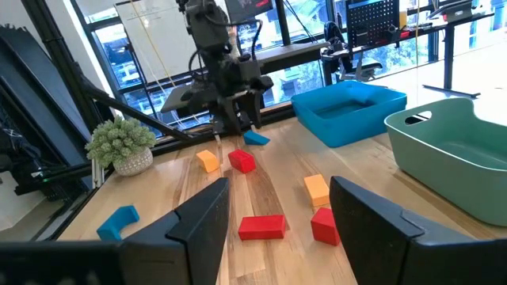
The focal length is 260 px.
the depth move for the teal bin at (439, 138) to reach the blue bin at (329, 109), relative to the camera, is farther
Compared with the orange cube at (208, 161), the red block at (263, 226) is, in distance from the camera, closer.
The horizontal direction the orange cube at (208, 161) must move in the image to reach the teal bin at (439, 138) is right.
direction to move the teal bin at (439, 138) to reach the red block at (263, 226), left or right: left
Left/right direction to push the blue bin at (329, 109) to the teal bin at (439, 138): right.
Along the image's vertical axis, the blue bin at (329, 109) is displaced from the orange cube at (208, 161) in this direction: up.
